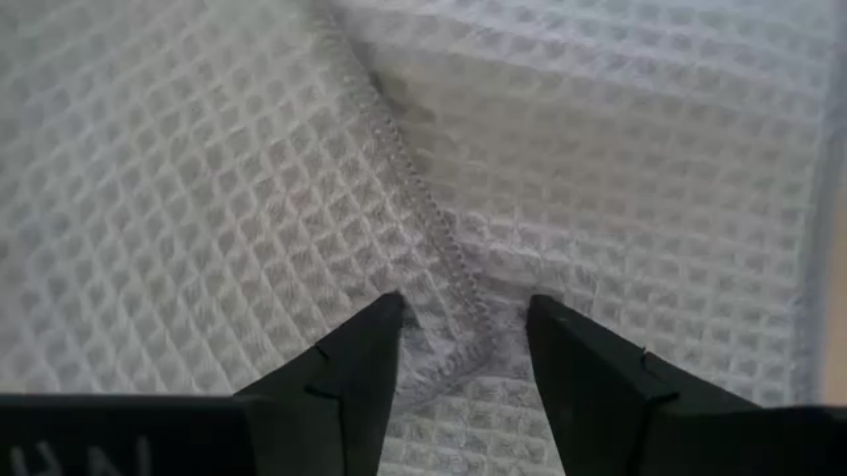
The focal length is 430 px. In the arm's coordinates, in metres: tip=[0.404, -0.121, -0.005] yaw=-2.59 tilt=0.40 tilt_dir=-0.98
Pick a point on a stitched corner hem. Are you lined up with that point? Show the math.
Stitched corner hem: at (462, 347)
Going straight down, the gripper lands at: (467, 316)
Error right in the picture ≈ -0.001 m
Error up in the picture ≈ -0.008 m
Picture right, in the arm's axes = (cos(yaw), sin(yaw)) = (cos(-2.59), sin(-2.59)) = (-0.852, -0.524)
Picture up, in the arm's axes = (-sin(yaw), cos(yaw)) = (0.524, -0.852)
Move = error right · picture right + error up · picture up = -0.001 · (-0.852, -0.524) + (-0.008) · (0.524, -0.852) = (-0.003, 0.007) m
Target = tip + move = (0.404, -0.121) + (-0.003, 0.007) = (0.401, -0.114) m
Distance to move = √((-0.003)² + 0.007²) = 0.008 m
Lined up (within 0.02 m)? 0.008 < 0.02, so yes
